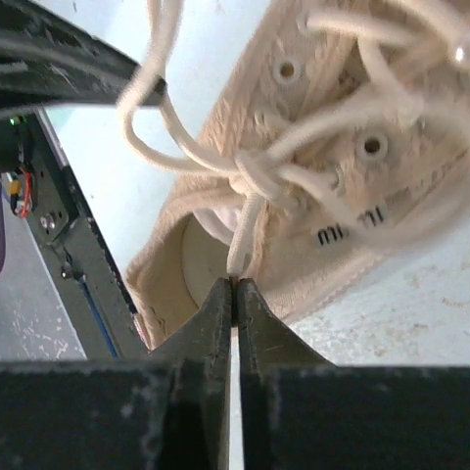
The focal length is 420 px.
Query: Turned upside down, would this picture show the shoe near 399,103 on the gripper's left?
(A) no (B) yes
Result: B
Query: Plotting raw top-origin pixel (x, y) centers on a standard y-up chart, which point sits nearer the chart's top, the shoe near 399,103 or the knot near 255,181?
(A) the shoe (B) the knot
Result: B
Query: If a robot mixed up left and right and fetched what it thought was the right one of the knot near 255,181 and the shoe near 399,103 in this image, which would it bring, the knot near 255,181 or the shoe near 399,103?
(A) the knot (B) the shoe
Result: A
